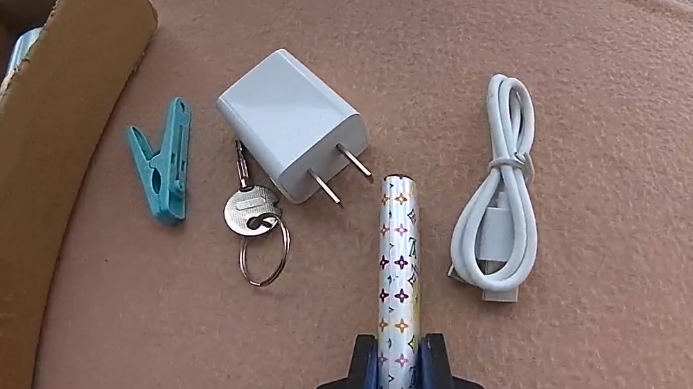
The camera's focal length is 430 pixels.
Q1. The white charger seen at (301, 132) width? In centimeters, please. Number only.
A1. 3.4

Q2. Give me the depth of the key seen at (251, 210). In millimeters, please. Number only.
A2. 147

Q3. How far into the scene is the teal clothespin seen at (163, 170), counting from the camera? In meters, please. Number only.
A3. 0.147

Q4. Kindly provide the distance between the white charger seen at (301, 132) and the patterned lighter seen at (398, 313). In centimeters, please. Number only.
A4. 6.4

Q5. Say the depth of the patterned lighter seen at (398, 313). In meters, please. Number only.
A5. 0.117

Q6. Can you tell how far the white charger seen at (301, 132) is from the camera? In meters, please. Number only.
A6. 0.131

